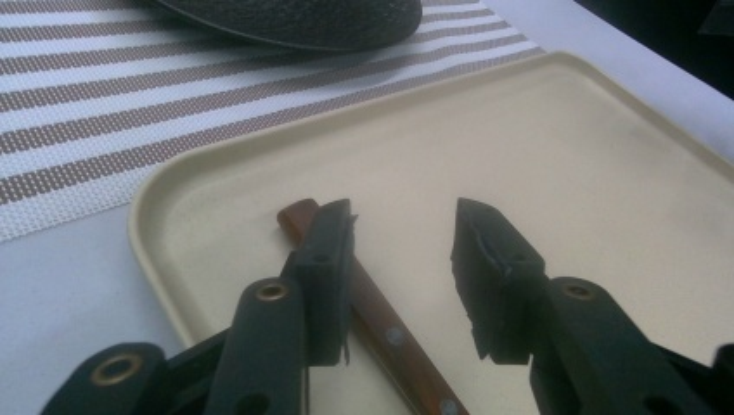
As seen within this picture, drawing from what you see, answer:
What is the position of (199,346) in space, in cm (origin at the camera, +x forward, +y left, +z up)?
(6.6, 3.0, -2.5)

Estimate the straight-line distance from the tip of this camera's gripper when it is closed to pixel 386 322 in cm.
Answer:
3.7

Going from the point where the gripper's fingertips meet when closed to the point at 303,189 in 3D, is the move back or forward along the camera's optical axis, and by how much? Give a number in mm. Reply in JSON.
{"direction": "forward", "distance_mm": 51}

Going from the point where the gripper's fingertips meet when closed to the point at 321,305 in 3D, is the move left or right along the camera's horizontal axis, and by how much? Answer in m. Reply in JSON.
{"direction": "left", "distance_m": 0.019}

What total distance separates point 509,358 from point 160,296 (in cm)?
9.6

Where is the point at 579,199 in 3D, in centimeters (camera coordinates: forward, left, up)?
(22.3, -12.6, 0.5)

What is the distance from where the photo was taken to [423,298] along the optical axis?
15.0 cm

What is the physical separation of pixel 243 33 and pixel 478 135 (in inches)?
5.67

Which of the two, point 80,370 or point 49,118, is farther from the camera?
point 49,118

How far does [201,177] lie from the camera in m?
0.149

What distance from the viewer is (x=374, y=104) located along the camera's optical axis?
0.664 feet

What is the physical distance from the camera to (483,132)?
9.23 inches

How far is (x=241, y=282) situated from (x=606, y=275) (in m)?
0.177

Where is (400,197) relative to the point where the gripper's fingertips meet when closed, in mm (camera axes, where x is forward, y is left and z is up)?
(66, -6, 12)

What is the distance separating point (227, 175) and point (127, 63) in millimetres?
87

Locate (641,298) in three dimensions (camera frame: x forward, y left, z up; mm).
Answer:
(188, -138, -46)

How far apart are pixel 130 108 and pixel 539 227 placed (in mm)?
205

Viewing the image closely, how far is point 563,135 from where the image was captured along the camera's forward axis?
263mm

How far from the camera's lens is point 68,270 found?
0.119 metres

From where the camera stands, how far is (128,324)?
115mm

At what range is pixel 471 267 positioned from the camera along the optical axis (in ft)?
0.287

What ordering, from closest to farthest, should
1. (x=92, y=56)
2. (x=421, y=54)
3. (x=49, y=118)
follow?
(x=49, y=118) < (x=92, y=56) < (x=421, y=54)

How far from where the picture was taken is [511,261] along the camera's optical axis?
0.074 meters

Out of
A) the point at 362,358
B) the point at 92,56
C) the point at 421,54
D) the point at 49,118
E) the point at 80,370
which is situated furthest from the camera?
the point at 421,54

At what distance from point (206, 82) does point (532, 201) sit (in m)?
0.184

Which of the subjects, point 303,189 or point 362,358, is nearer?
point 362,358

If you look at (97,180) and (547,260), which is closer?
(97,180)
